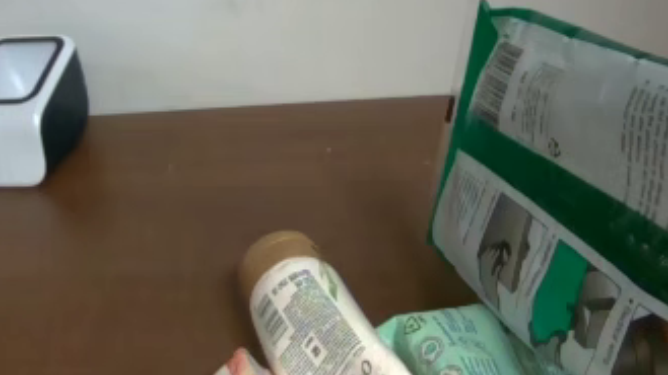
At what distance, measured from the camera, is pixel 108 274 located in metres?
0.407

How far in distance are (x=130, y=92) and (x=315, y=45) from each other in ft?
0.598

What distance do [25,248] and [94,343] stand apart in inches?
4.80

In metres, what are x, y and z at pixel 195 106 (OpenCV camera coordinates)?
(-0.134, -0.078, 0.626)

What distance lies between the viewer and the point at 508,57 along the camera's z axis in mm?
296

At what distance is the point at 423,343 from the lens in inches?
11.50

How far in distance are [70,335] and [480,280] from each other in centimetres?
22.4

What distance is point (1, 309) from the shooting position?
0.380 m

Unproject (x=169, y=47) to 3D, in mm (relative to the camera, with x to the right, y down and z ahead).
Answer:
(-152, -129, 596)

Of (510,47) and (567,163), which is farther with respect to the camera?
(510,47)

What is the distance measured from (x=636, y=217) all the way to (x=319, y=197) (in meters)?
0.279

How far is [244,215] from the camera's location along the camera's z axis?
1.508ft

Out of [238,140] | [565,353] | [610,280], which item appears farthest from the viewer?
[238,140]

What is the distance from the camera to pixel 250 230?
0.444 m

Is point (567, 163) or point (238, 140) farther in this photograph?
point (238, 140)

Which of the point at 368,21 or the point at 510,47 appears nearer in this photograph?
the point at 510,47

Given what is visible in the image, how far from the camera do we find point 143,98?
24.40 inches

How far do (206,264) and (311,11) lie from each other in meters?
0.273

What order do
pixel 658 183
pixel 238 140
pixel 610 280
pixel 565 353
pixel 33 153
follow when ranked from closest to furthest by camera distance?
pixel 658 183 → pixel 610 280 → pixel 565 353 → pixel 33 153 → pixel 238 140

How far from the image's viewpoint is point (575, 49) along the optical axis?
0.250 meters

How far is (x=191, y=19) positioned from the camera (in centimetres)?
58.4

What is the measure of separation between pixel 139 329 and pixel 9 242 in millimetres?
149

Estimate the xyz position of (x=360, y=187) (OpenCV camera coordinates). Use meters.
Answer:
(0.018, 0.000, 0.486)
